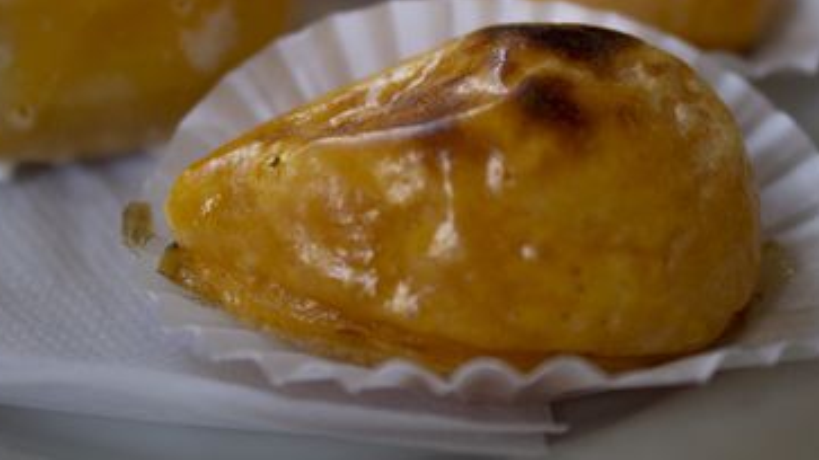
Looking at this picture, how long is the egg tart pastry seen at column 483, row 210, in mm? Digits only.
62

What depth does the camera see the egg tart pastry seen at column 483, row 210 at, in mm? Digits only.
215

